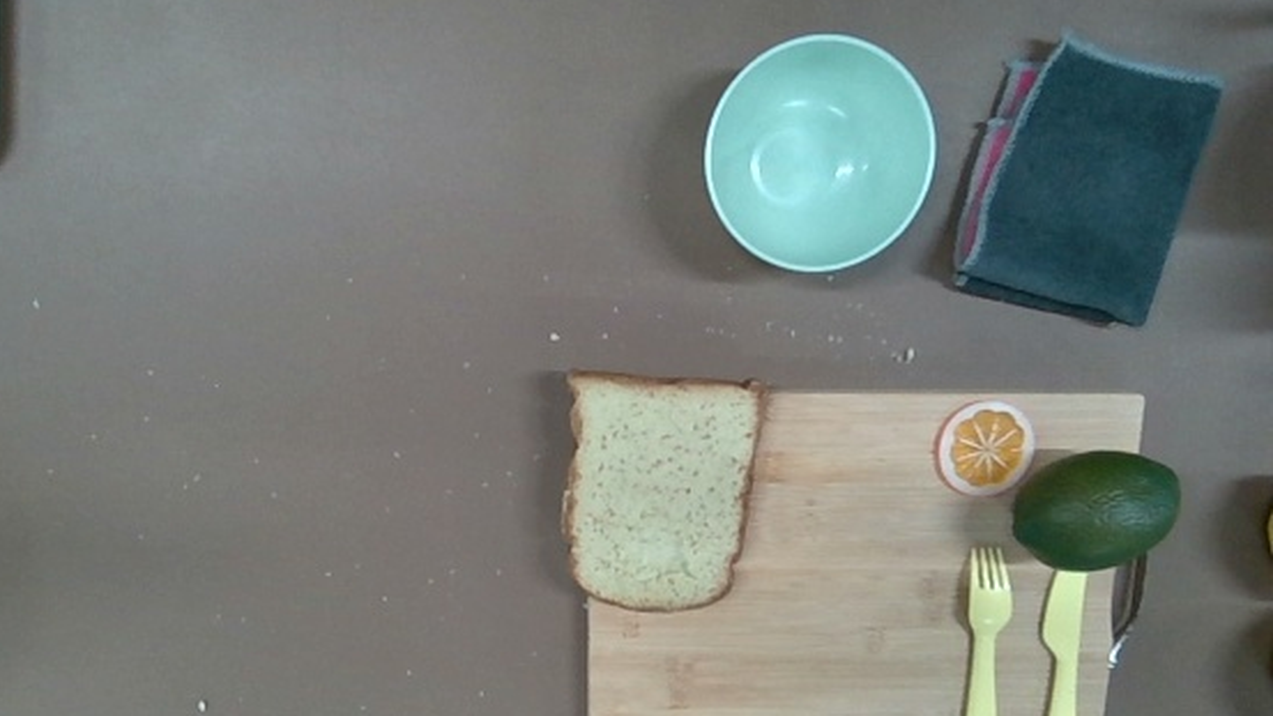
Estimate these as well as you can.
- viewer distance to the blue bowl at <820, 143>: 49.9 cm
- breadth of the blue bowl at <820, 143>: 11.9 cm
- depth reading for the cutting board at <836, 648>: 56.0 cm
